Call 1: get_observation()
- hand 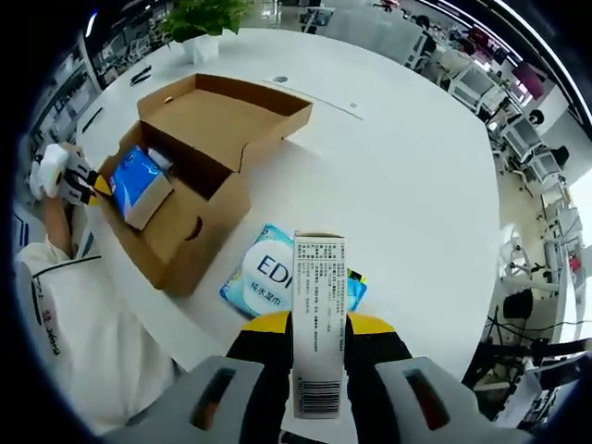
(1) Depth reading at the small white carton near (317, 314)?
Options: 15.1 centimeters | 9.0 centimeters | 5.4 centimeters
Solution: 9.0 centimeters
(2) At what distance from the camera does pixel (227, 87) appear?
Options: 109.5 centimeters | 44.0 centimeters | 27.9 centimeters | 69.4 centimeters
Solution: 27.9 centimeters
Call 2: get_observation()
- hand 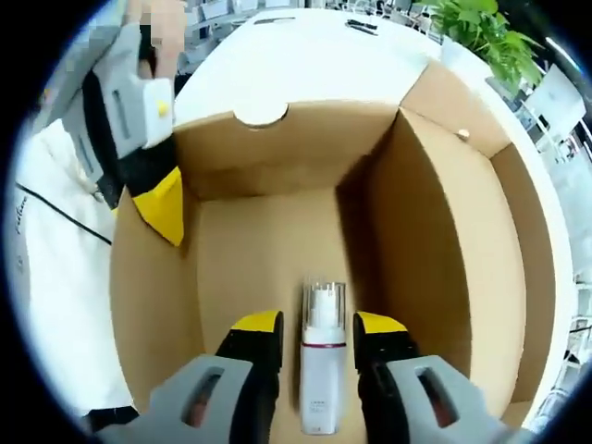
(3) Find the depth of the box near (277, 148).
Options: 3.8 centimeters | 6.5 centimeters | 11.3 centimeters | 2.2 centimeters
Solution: 11.3 centimeters
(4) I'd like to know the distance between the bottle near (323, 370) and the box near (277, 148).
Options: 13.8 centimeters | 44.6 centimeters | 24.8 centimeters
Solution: 13.8 centimeters
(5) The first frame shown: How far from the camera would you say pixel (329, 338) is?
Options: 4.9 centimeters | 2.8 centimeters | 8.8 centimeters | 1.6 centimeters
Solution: 8.8 centimeters
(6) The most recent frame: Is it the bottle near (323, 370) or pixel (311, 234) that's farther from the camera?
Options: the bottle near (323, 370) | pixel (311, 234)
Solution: pixel (311, 234)
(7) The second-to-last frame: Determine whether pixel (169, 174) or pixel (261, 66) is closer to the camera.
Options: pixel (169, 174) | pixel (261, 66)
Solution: pixel (169, 174)
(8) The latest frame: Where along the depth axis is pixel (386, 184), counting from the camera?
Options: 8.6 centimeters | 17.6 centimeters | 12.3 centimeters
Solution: 12.3 centimeters
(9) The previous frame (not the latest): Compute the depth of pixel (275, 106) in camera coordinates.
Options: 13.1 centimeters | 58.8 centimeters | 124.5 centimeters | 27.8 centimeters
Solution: 27.8 centimeters
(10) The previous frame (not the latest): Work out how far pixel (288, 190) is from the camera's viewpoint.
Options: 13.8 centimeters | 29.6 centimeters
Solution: 29.6 centimeters
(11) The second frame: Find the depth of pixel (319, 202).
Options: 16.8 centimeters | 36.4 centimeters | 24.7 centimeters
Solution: 16.8 centimeters
